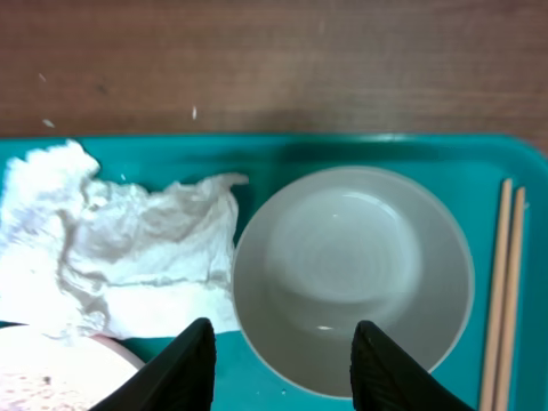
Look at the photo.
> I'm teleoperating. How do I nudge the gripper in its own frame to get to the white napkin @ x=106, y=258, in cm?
left 9.6 cm, then down 4.0 cm, then forward 9.8 cm
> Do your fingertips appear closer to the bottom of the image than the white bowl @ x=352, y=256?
yes
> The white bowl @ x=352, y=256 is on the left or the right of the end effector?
right
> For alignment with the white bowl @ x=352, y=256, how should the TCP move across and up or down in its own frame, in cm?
right 4.3 cm, then down 5.4 cm
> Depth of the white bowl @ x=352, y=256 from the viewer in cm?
approx. 23.0 cm
